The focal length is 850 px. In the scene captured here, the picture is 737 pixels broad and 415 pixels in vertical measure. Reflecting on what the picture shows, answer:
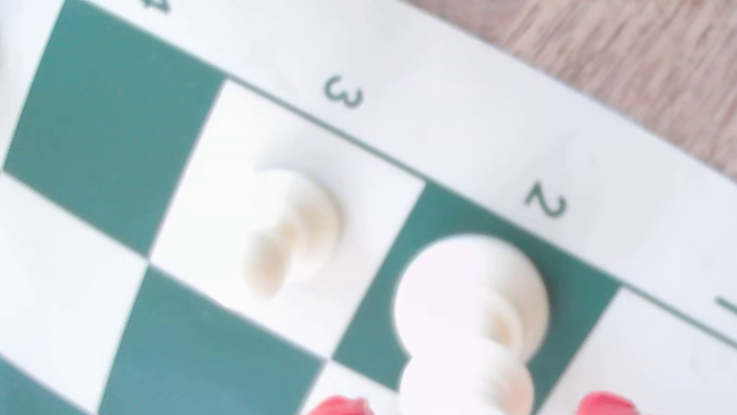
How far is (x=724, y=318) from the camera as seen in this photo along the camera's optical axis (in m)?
0.13

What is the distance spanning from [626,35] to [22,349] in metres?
0.13

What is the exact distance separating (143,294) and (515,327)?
6.7cm

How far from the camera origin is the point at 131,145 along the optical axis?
0.14 meters

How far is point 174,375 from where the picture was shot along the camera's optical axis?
14.9cm

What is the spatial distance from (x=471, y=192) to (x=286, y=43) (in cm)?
3.9

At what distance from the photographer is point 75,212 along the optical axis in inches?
5.67

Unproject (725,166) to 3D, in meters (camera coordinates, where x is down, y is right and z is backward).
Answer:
(-0.007, 0.058, -0.127)

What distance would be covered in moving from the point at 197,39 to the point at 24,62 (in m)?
0.04

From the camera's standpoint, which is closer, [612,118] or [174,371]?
[612,118]

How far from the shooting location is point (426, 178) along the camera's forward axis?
13.4 cm

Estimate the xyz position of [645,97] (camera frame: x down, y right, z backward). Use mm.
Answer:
(-18, 43, -127)

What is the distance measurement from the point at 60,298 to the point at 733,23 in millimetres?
129

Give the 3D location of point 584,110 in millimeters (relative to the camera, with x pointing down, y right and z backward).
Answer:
(-15, 33, -128)

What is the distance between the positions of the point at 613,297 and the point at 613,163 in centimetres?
2.2

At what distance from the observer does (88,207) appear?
0.471 ft

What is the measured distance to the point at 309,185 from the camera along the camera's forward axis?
133 mm

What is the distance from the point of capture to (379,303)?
140mm

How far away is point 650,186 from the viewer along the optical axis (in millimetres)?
129
